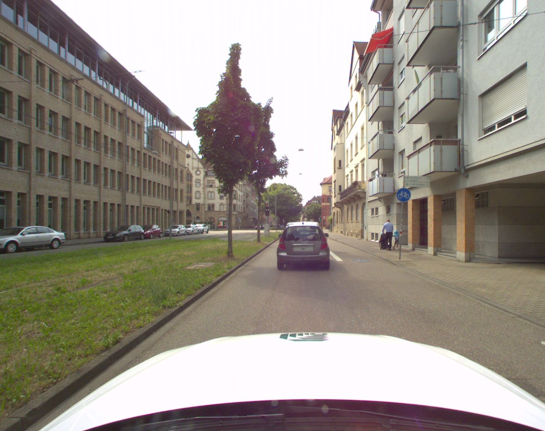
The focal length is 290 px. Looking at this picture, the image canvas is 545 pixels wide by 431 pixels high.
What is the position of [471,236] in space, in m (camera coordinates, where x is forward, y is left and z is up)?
(10.40, -7.63, -0.80)

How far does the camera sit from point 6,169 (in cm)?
2160

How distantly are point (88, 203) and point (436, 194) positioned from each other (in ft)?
97.8

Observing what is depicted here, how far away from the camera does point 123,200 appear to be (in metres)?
34.5

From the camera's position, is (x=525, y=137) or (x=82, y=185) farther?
(x=82, y=185)

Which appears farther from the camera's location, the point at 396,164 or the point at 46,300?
the point at 396,164

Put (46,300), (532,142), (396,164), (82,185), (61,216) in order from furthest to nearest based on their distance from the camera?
(82,185) → (61,216) → (396,164) → (532,142) → (46,300)

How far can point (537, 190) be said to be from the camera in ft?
33.6

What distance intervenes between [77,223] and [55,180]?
4324 mm

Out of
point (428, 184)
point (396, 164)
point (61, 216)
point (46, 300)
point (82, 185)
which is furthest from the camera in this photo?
point (82, 185)

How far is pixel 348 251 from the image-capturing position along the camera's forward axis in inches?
619

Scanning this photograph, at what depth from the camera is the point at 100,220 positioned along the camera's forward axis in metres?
30.7

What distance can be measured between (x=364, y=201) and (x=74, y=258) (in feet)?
74.1

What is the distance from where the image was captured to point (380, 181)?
1856 centimetres

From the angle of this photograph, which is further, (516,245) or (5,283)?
(516,245)

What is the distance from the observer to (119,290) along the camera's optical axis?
6762 millimetres

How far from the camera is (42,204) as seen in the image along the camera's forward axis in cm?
2443

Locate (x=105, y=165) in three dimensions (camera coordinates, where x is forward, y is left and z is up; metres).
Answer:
(31.73, 16.83, 4.95)

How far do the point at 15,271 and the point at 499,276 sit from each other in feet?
43.8

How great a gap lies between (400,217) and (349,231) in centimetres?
1688

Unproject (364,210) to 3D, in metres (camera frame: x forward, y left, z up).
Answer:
(28.09, -9.27, 0.44)

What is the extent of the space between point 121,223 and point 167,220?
11.5 meters

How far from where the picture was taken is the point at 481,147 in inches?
375
